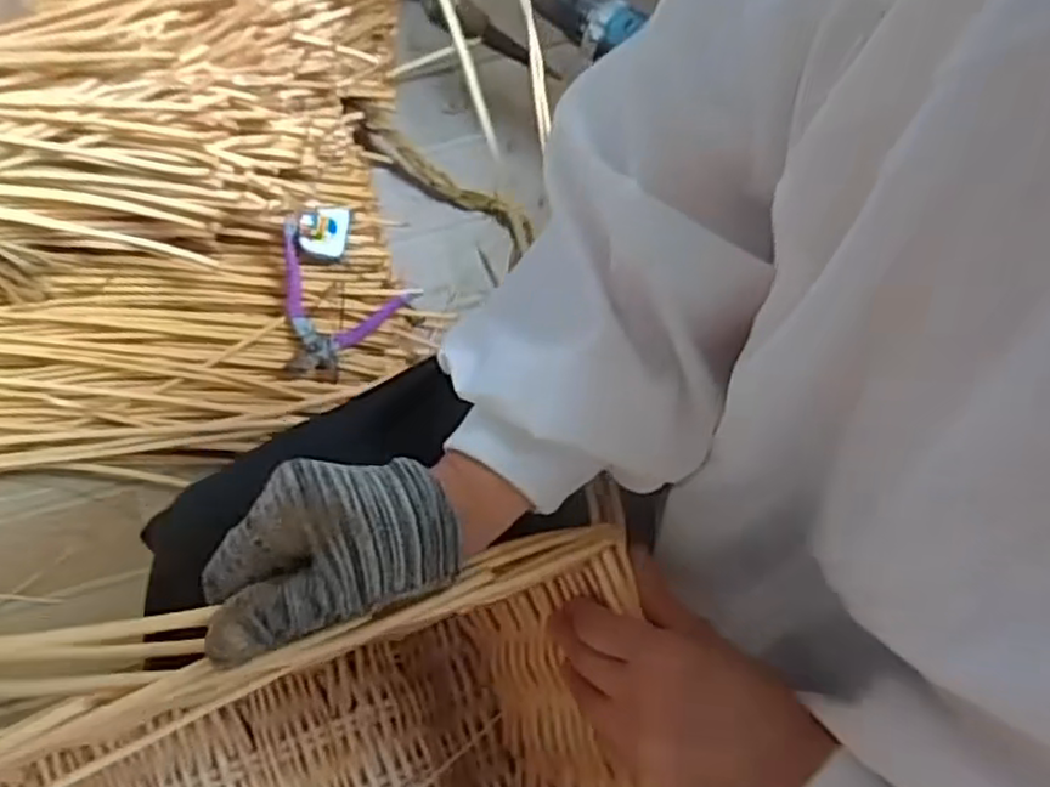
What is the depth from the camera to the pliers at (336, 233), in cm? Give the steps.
Opposite edges: (333, 208), (333, 371)
Physical size across the view ≈ 16.5 cm
Size in the image = 371 − 208 = 163 px
Focal length ≈ 840 px
Distance from the camera = focal length × physical size / size in the image = 840 × 16.5 / 163 = 85.0 cm
